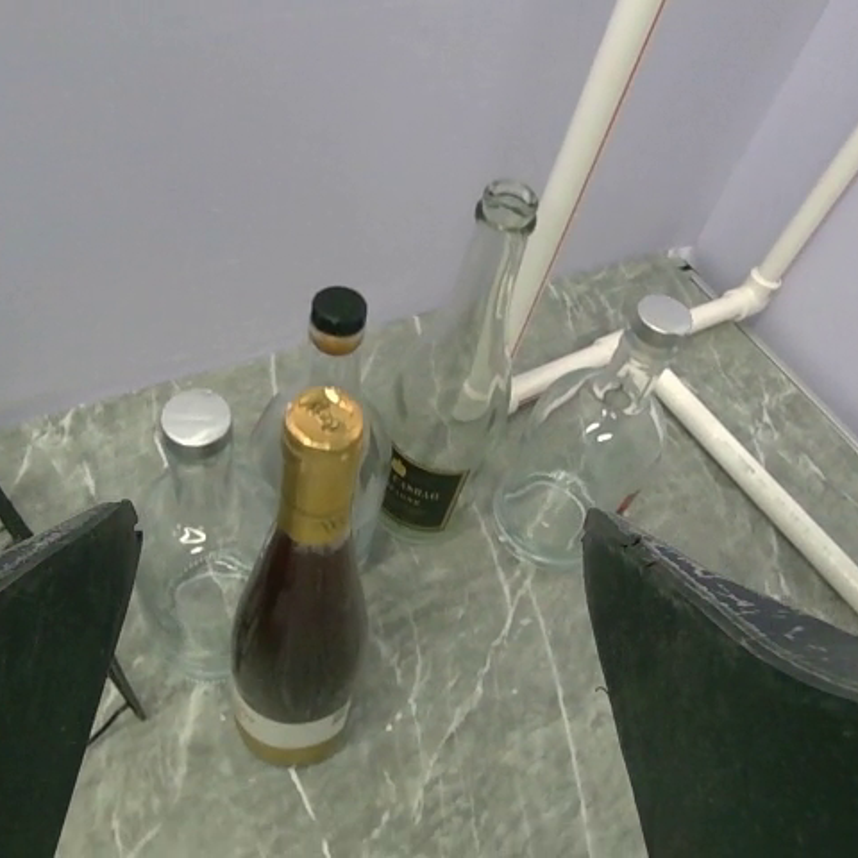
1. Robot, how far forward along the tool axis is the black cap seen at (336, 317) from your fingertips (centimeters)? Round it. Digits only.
21
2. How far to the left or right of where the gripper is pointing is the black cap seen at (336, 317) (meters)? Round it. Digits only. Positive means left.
+0.02
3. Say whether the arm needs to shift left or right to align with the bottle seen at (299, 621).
left
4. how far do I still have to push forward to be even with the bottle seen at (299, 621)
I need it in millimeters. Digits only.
71
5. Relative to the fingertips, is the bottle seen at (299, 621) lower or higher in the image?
lower
